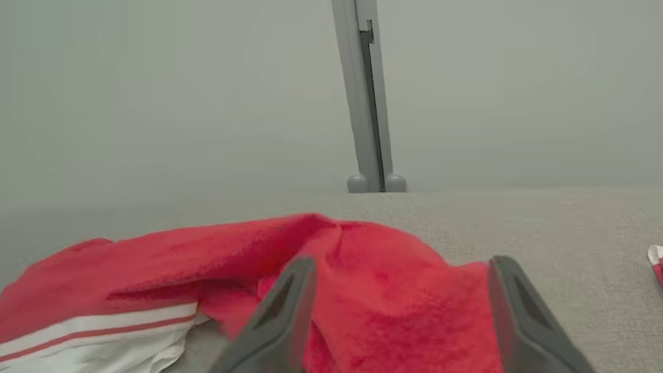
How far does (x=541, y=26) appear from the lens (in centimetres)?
62.7

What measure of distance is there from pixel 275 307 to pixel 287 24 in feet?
2.325

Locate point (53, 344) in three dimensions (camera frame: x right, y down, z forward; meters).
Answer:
(-0.170, 0.097, 0.272)

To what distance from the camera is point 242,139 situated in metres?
0.855

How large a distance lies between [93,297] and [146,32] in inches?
25.64

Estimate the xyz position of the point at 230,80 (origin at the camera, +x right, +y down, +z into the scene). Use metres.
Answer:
(-0.177, -0.186, 0.807)

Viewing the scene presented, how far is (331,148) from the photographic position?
82.0cm

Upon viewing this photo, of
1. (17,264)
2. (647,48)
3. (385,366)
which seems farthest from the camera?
(647,48)

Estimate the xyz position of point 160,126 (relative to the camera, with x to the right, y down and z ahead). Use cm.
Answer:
(-32.7, -11.4, 88.6)

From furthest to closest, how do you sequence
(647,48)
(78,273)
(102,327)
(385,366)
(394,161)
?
(394,161) → (647,48) → (78,273) → (102,327) → (385,366)

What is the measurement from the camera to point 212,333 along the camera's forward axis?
296 mm

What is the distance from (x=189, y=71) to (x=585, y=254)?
2.379 ft

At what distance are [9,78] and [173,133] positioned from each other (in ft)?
1.094

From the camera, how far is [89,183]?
3.285ft

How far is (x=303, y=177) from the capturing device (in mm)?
861

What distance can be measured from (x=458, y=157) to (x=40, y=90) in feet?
2.671

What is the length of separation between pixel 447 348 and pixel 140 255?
20.4 centimetres

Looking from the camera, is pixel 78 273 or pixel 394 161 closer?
pixel 78 273

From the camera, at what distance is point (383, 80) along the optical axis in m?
0.732

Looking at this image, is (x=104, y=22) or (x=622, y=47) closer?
(x=622, y=47)

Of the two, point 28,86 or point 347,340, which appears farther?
point 28,86

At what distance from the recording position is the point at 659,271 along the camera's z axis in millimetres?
272

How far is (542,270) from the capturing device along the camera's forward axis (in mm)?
301
